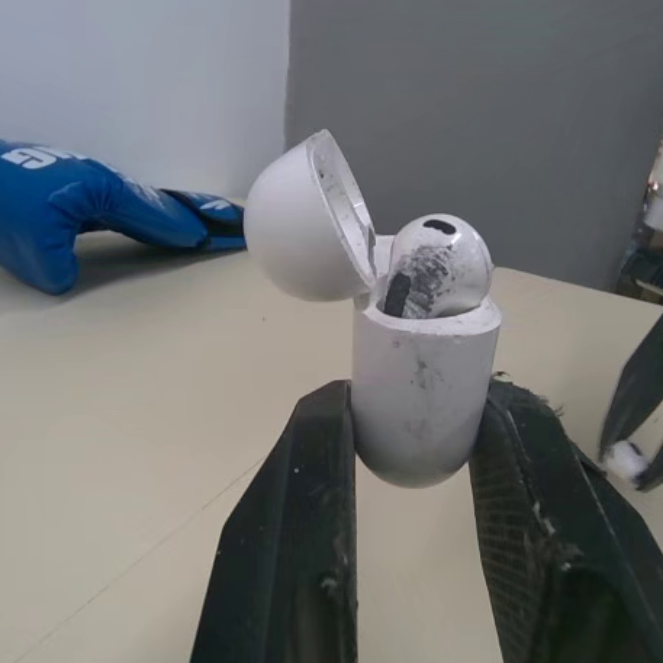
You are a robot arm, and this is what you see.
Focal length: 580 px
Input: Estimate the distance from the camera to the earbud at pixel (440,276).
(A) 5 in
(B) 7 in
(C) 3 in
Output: C
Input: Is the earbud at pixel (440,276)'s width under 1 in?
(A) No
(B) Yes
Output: B
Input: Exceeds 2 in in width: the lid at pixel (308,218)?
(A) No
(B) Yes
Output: A
